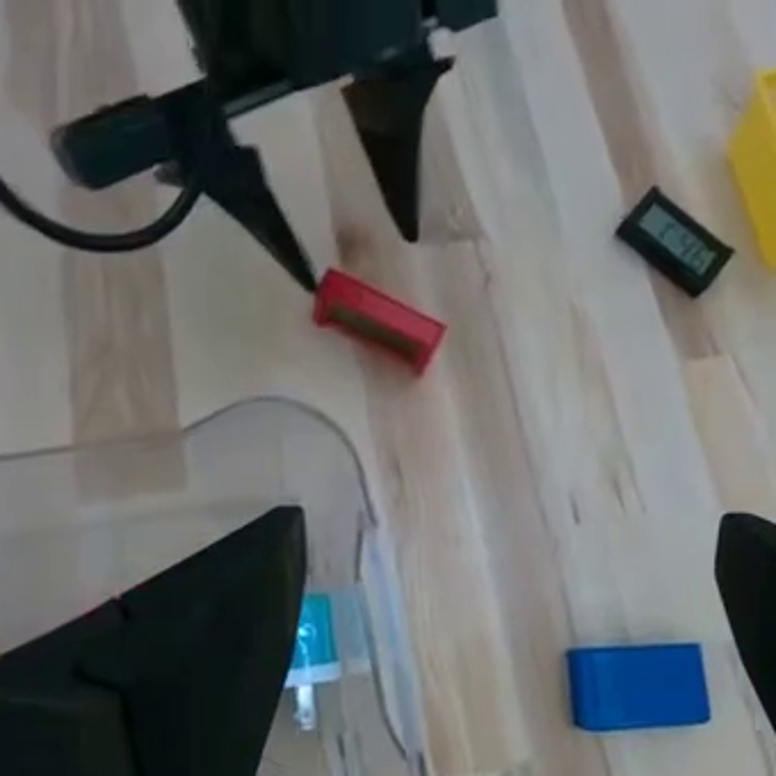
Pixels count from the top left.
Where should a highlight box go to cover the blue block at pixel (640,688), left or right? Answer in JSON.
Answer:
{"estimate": "right"}
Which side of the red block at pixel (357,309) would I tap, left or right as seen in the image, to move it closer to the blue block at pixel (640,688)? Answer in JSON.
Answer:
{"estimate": "left"}
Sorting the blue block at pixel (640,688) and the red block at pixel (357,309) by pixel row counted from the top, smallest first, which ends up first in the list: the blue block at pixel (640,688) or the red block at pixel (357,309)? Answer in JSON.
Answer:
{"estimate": "the red block"}
